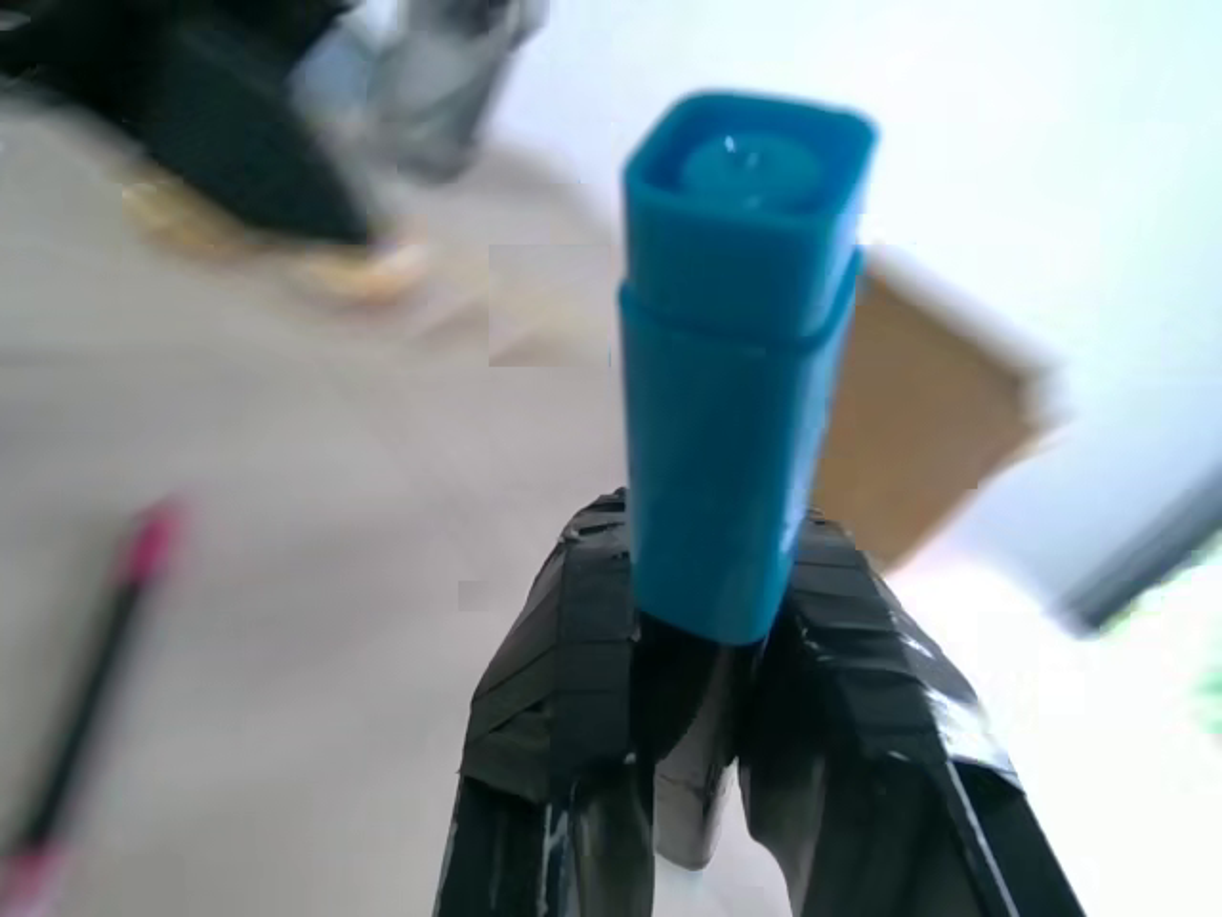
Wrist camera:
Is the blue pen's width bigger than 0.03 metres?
no
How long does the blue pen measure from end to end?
It's 0.042 metres long.
